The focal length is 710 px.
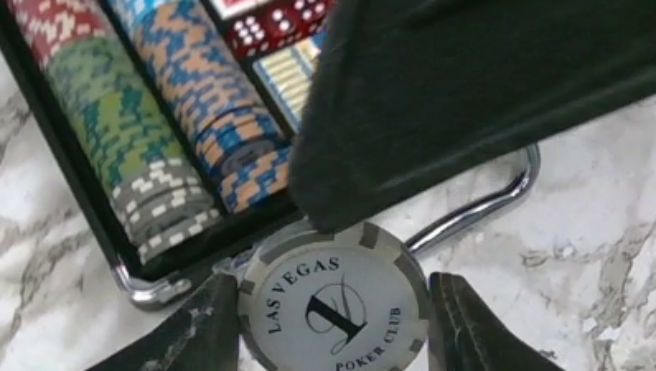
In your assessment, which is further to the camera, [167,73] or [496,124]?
[167,73]

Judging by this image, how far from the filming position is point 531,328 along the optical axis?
1.099 ft

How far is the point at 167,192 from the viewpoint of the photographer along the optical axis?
307mm

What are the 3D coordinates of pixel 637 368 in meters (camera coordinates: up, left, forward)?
(-0.087, -0.147, 0.328)

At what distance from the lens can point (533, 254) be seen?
1.151 feet

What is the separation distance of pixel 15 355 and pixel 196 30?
16.8cm

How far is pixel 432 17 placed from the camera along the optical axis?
0.099 meters

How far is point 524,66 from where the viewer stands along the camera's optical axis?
0.324ft

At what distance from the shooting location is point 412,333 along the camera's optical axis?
0.146 m

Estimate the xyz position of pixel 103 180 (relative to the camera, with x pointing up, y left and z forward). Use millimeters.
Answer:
(2, 98, 320)

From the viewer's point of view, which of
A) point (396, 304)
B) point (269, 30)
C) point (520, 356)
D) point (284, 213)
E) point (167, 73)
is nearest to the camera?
point (520, 356)

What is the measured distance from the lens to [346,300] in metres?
0.144

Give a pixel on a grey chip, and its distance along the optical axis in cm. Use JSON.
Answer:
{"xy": [337, 314], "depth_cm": 14.5}

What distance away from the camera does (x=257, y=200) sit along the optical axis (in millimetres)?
311

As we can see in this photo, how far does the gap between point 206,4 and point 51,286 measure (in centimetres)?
16.0

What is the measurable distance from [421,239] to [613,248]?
101 millimetres

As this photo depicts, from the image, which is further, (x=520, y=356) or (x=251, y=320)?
(x=251, y=320)

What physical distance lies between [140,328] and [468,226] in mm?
164
